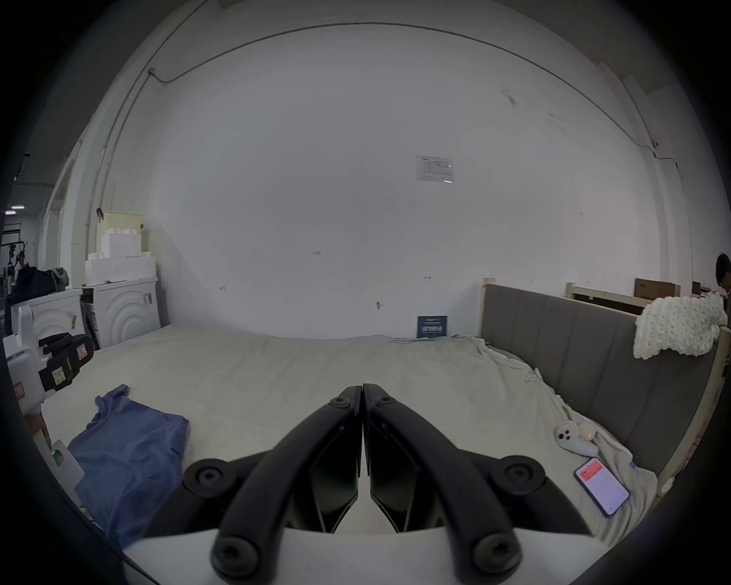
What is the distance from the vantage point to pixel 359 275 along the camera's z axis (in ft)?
3.86

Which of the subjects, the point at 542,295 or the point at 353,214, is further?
the point at 353,214

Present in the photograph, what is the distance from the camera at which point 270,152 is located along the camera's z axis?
1077 millimetres

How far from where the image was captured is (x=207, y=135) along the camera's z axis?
1.04 metres

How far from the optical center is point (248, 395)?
560 millimetres

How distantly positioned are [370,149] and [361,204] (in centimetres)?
35.7

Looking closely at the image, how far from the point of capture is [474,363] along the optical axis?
30.02 inches

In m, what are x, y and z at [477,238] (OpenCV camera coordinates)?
(0.655, -0.323, 1.141)

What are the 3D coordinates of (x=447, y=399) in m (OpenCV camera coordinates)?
(0.243, 0.315, 0.565)

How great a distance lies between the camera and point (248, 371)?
0.71 meters

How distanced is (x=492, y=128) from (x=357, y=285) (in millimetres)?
1438

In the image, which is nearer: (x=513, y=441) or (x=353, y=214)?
(x=513, y=441)

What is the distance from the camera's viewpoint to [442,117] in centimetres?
103.8

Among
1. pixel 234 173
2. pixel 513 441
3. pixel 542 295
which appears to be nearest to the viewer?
pixel 513 441

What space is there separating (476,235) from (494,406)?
0.97m

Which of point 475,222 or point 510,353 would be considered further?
point 475,222

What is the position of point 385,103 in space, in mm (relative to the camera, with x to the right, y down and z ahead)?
(125, -1208, 1028)

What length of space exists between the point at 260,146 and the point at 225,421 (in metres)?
1.46

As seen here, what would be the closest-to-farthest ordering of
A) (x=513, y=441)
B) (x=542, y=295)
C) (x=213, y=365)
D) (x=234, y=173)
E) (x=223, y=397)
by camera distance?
(x=513, y=441) < (x=223, y=397) < (x=542, y=295) < (x=213, y=365) < (x=234, y=173)

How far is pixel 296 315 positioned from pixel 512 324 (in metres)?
1.11

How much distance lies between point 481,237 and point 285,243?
1143 millimetres

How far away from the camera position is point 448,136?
3.473 ft

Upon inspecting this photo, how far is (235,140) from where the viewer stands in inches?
41.59
